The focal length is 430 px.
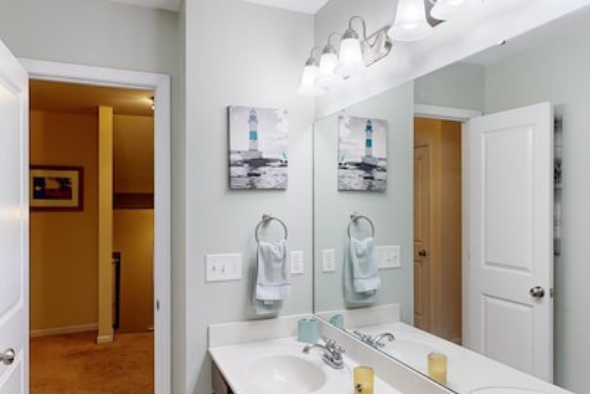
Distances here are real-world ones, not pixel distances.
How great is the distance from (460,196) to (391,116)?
1.70ft

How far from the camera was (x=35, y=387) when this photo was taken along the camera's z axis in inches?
139

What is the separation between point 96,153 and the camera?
529 centimetres

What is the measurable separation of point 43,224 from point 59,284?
708 millimetres

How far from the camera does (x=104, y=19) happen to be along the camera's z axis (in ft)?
7.39

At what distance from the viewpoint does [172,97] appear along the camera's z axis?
2.34 metres

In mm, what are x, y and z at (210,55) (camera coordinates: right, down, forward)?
(-400, -678, 2140)

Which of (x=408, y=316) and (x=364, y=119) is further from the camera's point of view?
(x=364, y=119)

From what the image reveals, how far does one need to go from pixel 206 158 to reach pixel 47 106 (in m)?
3.53

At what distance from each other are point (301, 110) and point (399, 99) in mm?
722

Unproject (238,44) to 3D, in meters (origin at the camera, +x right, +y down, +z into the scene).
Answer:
(-0.27, -0.75, 2.19)

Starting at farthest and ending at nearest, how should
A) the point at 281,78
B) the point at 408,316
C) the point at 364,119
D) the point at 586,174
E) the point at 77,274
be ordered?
the point at 77,274
the point at 281,78
the point at 364,119
the point at 408,316
the point at 586,174

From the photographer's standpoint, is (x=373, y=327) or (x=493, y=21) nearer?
(x=493, y=21)

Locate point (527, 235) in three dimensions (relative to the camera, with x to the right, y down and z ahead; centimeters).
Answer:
(63, 11, 112)

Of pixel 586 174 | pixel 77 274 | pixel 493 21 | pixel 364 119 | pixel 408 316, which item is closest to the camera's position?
pixel 586 174

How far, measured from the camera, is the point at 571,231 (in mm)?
998

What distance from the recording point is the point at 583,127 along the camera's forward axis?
0.98 metres

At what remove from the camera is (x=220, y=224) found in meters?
2.12

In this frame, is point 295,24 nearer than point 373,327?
No

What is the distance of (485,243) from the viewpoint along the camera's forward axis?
1.27 m

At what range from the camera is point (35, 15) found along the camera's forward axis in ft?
7.04

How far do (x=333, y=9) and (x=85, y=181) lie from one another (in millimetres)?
4119

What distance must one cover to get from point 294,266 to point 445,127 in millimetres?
1117
